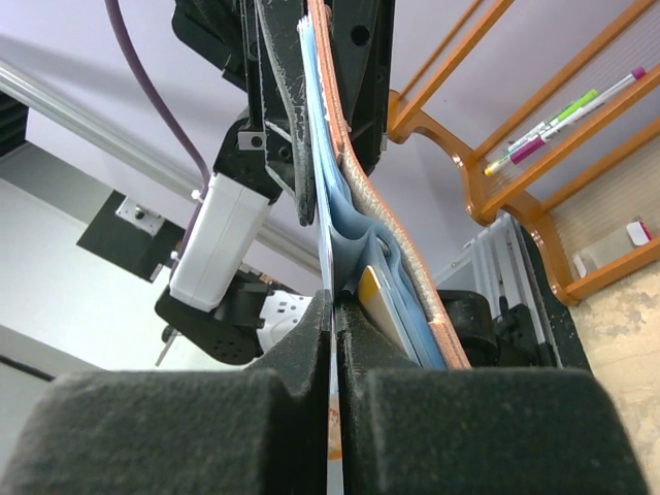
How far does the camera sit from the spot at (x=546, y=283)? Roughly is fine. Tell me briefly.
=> Maybe 545 millimetres.
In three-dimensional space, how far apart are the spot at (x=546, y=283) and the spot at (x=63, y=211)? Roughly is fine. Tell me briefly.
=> roughly 3166 millimetres
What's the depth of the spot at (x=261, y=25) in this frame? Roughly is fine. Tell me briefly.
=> It's roughly 169 millimetres from the lens.
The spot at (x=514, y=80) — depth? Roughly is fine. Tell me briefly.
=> 526 millimetres.
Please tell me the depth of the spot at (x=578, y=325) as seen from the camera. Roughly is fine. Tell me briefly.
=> 465 millimetres or so.
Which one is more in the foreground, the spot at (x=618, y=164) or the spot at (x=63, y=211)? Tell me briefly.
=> Should be the spot at (x=618, y=164).
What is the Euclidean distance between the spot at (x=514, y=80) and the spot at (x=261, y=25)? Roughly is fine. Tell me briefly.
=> Somewhere around 463 millimetres.
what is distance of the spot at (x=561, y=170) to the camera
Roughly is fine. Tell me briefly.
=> Somewhere near 570 millimetres.
